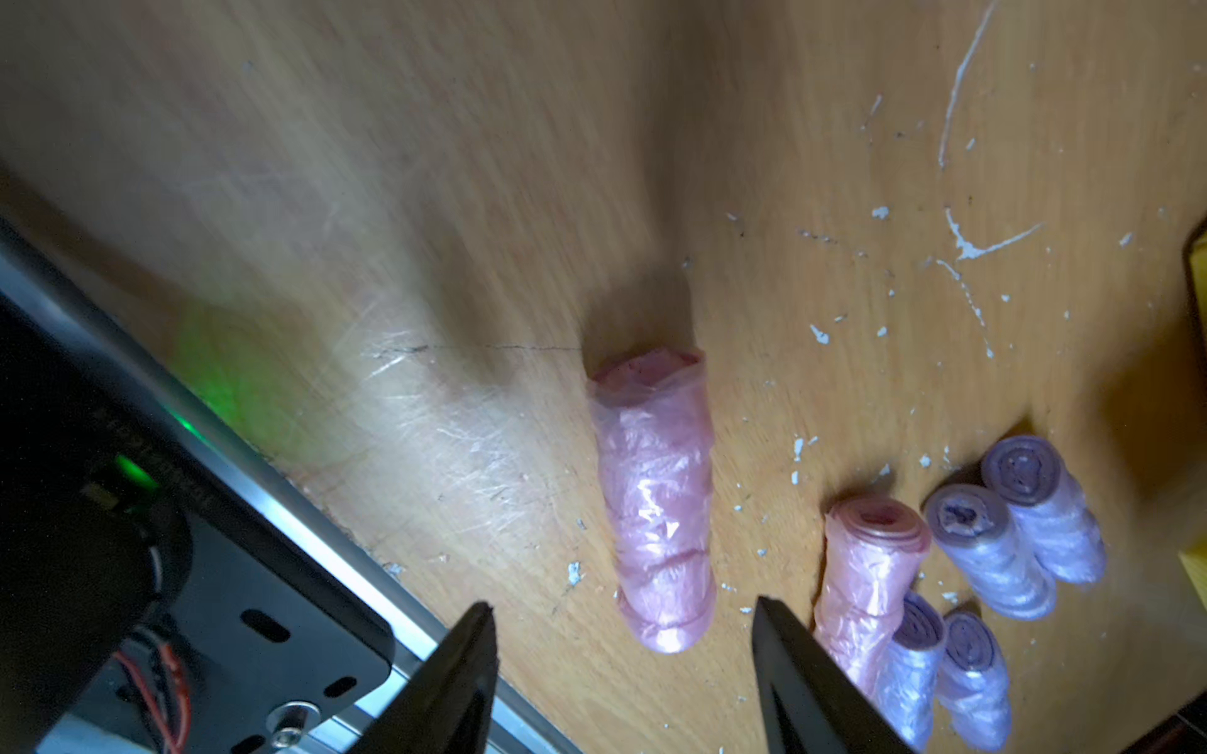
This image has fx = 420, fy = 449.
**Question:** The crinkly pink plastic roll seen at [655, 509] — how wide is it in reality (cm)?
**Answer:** It's about 3.7 cm across.

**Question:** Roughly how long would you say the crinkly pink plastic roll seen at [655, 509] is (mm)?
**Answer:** 106 mm, roughly.

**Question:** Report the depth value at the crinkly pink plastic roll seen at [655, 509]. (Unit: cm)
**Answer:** Its depth is about 13.6 cm.

